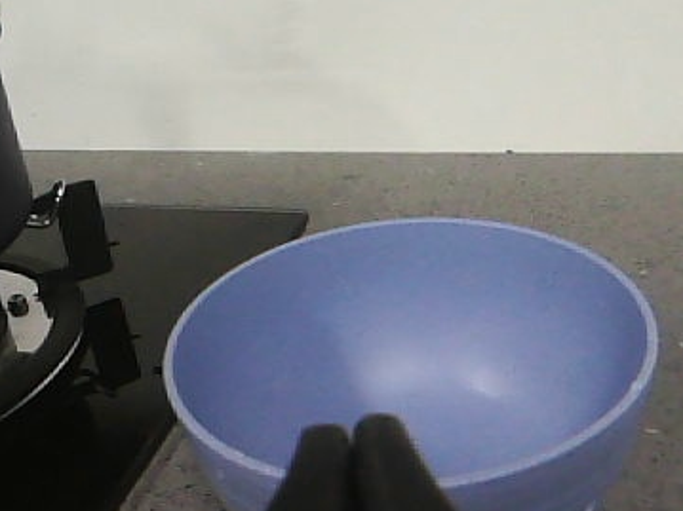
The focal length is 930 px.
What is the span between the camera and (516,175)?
1.817 ft

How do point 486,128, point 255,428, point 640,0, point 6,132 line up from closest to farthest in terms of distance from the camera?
1. point 255,428
2. point 6,132
3. point 640,0
4. point 486,128

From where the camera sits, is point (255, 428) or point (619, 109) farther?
point (619, 109)

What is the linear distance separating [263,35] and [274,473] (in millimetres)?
411

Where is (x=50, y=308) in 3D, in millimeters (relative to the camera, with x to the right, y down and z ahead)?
(-135, 25, 437)

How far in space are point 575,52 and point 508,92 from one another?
0.152ft

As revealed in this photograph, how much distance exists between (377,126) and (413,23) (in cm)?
7.2

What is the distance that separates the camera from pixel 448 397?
1.152 feet

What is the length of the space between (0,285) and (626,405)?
0.328 m

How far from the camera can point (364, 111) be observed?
1.979ft

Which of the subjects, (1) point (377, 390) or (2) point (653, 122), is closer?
(1) point (377, 390)

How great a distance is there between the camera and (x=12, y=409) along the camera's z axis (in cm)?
37.8

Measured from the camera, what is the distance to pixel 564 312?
0.330 meters

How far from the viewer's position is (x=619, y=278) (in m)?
0.300

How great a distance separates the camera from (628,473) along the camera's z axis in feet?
1.059

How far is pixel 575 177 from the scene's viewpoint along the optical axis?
1.779 feet

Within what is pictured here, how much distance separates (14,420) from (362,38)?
320 millimetres

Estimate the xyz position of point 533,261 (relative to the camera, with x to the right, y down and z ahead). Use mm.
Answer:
(69, 2, 335)

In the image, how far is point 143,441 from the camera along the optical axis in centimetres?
36.3

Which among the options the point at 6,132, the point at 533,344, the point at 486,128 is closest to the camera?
the point at 533,344

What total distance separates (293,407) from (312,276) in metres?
0.048

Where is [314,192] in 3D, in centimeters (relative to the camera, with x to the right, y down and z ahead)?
(-1.6, -3.8, 56.2)

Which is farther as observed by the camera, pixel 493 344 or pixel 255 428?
pixel 493 344
